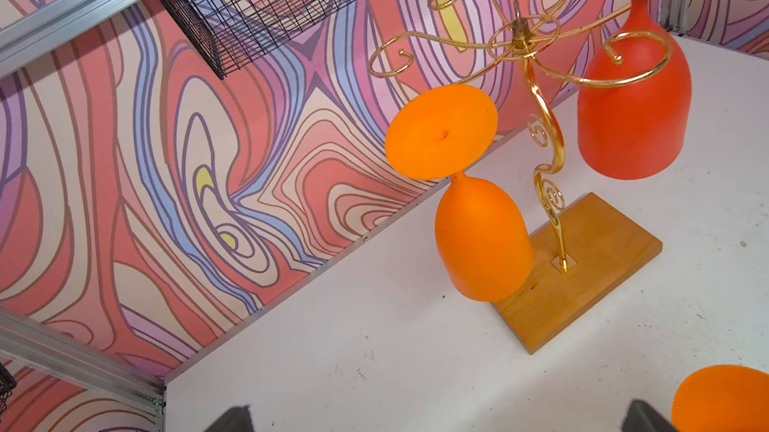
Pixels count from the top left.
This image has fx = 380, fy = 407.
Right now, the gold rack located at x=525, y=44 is 28 centimetres from the gripper tips.
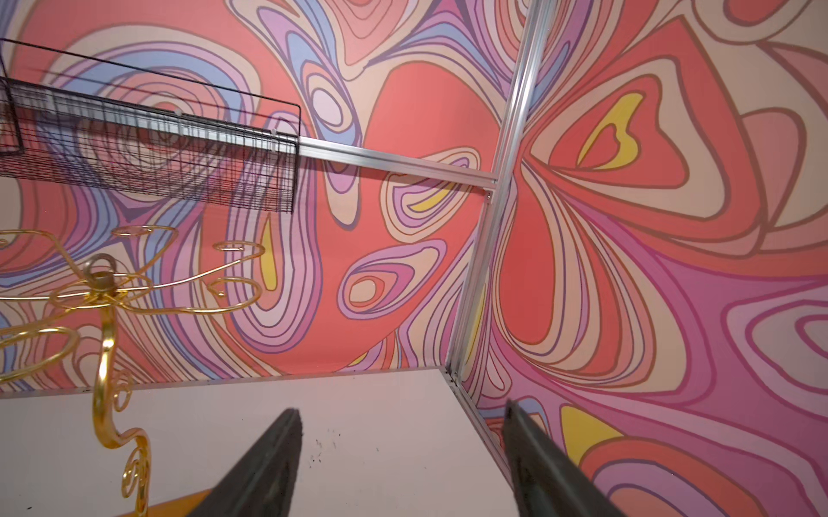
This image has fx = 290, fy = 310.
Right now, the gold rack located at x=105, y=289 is 26 centimetres from the gripper tips.
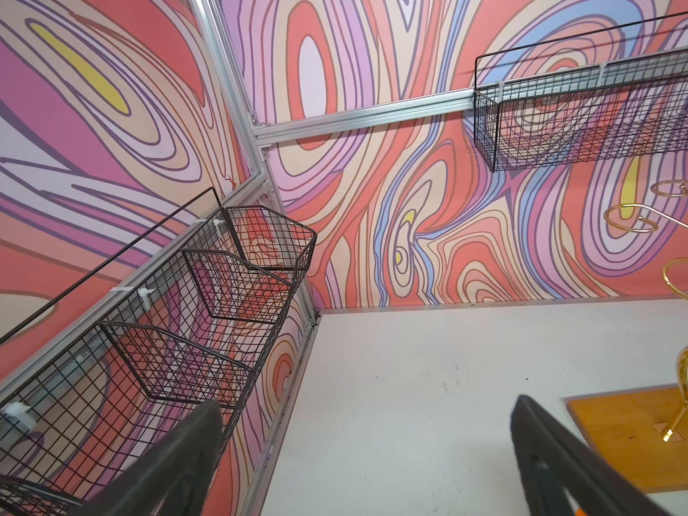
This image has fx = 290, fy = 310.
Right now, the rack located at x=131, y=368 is 34 centimetres from the gripper tips.
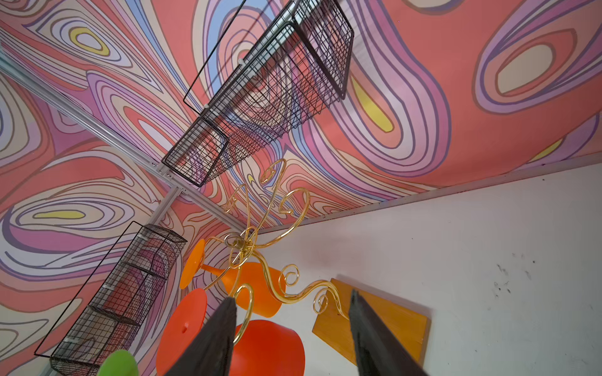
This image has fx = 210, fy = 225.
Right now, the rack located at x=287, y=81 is 43 centimetres from the gripper tips.
